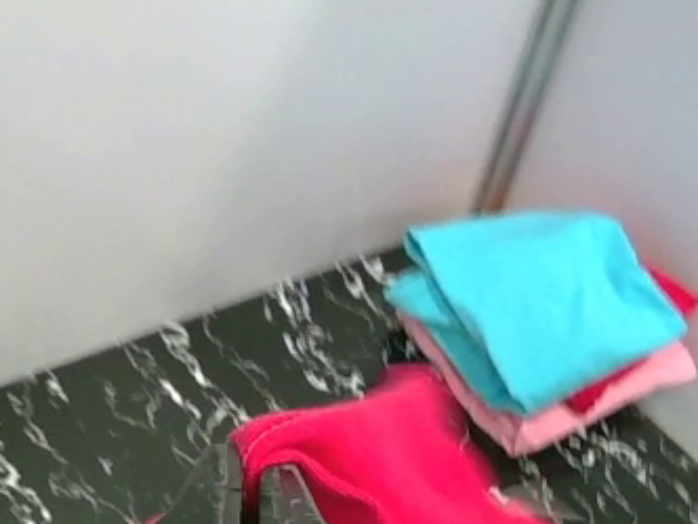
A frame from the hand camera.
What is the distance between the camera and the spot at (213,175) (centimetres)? I'd say 75.4 centimetres.
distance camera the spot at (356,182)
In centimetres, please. Approximately 88.6 centimetres.
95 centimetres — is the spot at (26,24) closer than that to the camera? Yes
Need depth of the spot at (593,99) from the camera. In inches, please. About 35.1 inches from the camera.
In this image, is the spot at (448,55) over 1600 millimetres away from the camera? No
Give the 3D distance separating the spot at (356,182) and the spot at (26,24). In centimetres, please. 40.4 centimetres
